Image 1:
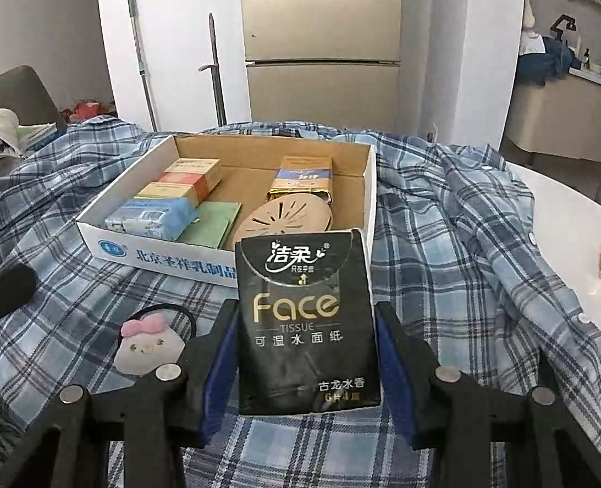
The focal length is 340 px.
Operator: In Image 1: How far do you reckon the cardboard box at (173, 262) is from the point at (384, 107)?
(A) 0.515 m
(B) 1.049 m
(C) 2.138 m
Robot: (B) 1.049 m
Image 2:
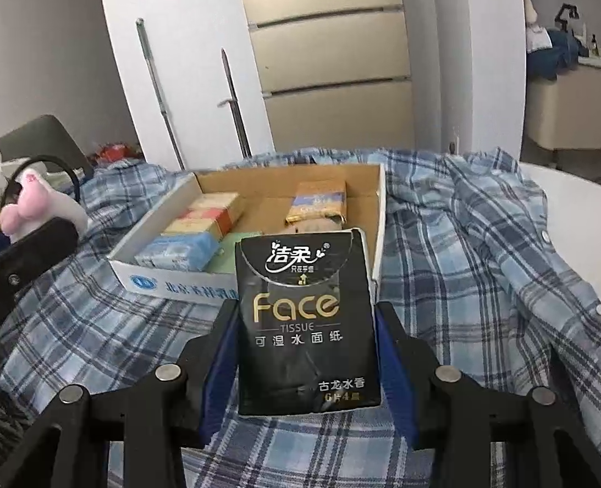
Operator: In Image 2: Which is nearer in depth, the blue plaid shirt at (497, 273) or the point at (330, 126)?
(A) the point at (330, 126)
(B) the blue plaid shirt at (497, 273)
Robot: (B) the blue plaid shirt at (497, 273)
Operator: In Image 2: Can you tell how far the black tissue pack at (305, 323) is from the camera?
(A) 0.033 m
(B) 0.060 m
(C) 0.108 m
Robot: (C) 0.108 m
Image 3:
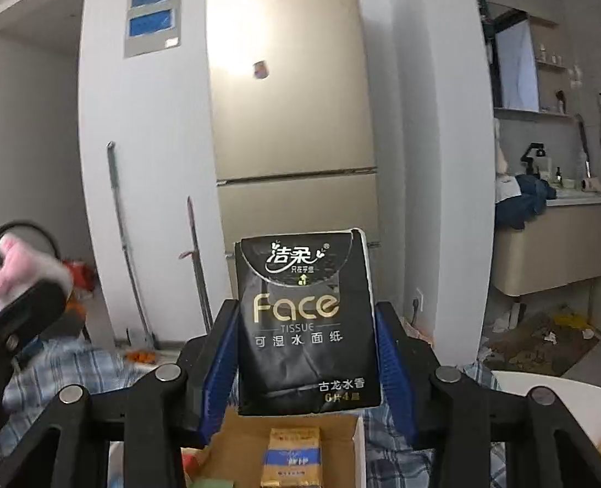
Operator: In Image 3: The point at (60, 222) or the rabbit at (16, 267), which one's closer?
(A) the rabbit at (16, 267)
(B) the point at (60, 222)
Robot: (A) the rabbit at (16, 267)
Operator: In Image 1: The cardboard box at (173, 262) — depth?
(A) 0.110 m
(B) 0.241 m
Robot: (B) 0.241 m
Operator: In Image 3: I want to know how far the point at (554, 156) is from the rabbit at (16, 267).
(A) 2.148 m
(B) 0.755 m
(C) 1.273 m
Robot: (A) 2.148 m
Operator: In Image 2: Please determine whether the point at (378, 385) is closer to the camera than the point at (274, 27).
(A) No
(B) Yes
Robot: (B) Yes
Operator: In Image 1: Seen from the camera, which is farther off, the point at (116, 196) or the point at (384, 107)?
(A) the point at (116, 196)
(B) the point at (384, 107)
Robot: (B) the point at (384, 107)
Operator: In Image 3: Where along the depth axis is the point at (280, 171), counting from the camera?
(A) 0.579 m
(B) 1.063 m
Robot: (B) 1.063 m
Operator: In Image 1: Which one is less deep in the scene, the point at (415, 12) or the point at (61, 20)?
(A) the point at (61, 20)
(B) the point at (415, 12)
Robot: (B) the point at (415, 12)
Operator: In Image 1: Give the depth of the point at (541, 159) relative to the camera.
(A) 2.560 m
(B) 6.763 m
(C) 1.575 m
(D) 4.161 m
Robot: (C) 1.575 m
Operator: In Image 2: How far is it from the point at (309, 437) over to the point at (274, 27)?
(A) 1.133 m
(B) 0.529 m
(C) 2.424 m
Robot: (A) 1.133 m
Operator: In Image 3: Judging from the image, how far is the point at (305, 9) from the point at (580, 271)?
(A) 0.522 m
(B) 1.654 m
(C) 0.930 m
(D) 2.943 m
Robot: (B) 1.654 m
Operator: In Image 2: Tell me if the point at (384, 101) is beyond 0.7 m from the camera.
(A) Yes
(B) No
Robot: (A) Yes
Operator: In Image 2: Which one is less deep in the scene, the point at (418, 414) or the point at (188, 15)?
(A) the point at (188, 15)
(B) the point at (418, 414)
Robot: (B) the point at (418, 414)
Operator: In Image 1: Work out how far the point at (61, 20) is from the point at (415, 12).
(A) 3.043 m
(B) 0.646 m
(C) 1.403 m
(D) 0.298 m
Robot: (A) 3.043 m
